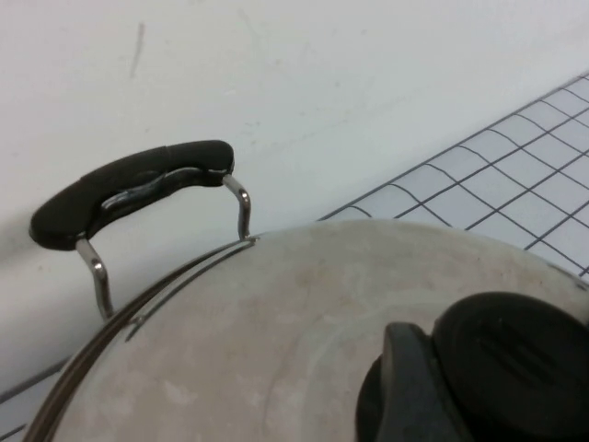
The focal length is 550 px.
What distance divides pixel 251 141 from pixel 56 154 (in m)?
0.12

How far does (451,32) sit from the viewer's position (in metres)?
0.43

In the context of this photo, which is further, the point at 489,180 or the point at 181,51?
the point at 489,180

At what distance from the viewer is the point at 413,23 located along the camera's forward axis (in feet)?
1.30

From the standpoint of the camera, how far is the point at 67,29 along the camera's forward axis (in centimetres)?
23.6

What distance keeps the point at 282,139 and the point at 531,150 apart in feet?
1.04

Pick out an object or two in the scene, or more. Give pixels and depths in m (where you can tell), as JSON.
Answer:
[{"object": "knob", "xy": [520, 360], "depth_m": 0.103}, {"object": "lid", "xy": [277, 332]}]

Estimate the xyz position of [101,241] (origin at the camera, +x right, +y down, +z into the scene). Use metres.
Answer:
(-0.110, 0.008, 0.325)

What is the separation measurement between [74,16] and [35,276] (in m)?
0.15

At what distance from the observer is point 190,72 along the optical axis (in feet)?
0.95

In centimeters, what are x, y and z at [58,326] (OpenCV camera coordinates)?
(-14.1, 5.9, 33.9)

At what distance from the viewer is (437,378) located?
8.9cm

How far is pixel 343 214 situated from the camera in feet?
1.49

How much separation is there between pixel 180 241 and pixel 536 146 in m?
0.39

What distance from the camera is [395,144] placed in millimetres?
471

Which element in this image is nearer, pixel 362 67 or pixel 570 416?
pixel 570 416

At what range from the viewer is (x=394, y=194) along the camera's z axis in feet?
1.58

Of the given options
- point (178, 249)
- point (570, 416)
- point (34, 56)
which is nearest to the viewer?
point (570, 416)
